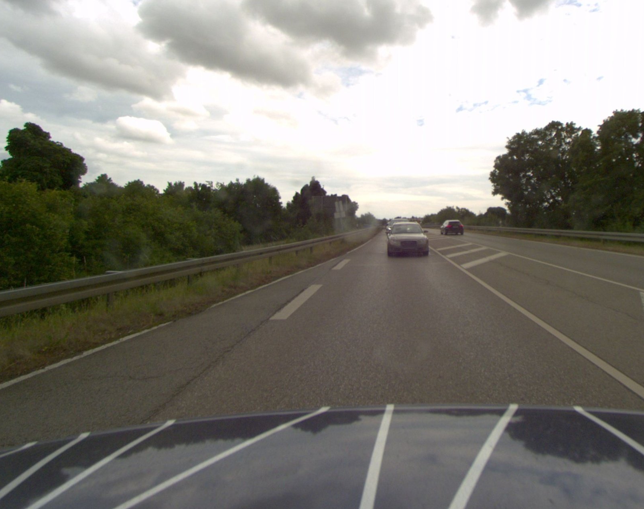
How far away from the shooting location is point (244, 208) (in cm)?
4938

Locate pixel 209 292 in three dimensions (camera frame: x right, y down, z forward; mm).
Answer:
(-2265, 783, 8503)

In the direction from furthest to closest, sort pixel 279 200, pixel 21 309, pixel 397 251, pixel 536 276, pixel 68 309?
pixel 279 200 → pixel 397 251 → pixel 536 276 → pixel 68 309 → pixel 21 309

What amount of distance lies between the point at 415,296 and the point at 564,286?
3562 millimetres

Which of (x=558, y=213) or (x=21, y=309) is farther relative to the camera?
(x=558, y=213)

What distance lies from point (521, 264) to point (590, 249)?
21.5ft

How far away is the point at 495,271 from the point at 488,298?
11.9 feet

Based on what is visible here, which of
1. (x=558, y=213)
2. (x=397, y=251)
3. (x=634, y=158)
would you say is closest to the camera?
(x=397, y=251)

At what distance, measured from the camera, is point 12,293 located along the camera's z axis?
48.6 feet

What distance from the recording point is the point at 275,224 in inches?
2291

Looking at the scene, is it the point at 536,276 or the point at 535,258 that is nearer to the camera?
the point at 536,276

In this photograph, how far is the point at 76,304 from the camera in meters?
6.06

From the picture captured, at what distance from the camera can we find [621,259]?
11322 mm

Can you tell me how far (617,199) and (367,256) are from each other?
17243 millimetres

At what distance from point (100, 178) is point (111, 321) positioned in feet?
201

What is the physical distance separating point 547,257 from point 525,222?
61.2 feet

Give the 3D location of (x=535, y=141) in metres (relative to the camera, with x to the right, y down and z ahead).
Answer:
(18.46, -9.66, 27.91)

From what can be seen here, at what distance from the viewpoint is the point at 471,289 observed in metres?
8.02

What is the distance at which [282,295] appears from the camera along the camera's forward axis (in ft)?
28.5

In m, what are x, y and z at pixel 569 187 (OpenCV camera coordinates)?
(21.05, -5.55, 27.26)

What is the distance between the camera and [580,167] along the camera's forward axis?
71.0 feet

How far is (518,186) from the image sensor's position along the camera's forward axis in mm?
29541
